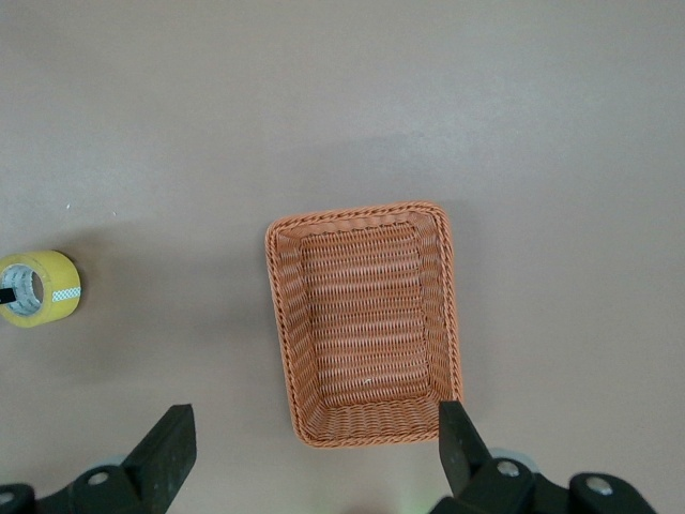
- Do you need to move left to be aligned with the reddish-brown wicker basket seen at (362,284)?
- No
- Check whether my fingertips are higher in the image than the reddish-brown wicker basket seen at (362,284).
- No
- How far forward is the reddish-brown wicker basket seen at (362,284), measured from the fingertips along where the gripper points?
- 17.5 in
